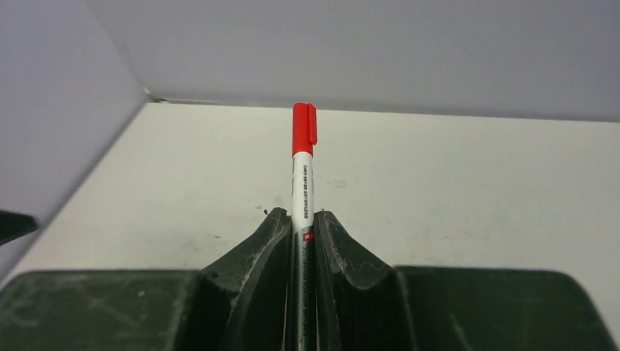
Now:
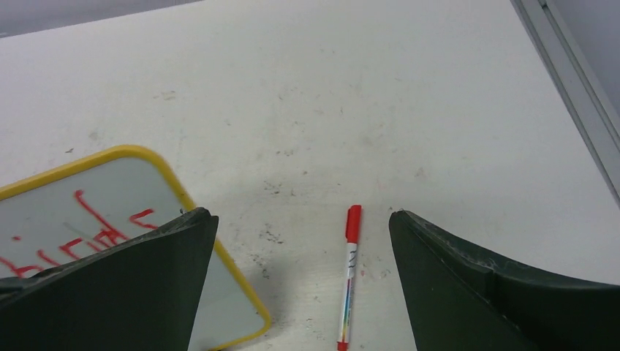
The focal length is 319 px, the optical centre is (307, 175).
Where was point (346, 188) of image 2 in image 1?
hidden
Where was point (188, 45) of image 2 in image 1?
[358, 145]
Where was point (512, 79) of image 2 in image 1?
out of view
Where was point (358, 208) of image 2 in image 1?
hidden
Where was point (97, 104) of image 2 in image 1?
[282, 174]
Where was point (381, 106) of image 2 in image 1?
[523, 243]
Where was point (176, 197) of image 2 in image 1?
hidden
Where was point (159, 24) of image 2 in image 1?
[335, 121]
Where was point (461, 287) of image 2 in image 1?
on the gripper
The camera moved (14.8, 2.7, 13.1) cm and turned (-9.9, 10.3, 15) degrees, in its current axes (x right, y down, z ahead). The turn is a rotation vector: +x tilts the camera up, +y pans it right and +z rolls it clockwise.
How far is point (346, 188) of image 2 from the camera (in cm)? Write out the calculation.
Same point in image 1: hidden, so can't triangulate
Estimated depth ~ 36.2 cm
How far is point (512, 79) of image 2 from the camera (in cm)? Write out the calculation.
Same point in image 1: out of view, so can't triangulate
Estimated depth ~ 39.0 cm
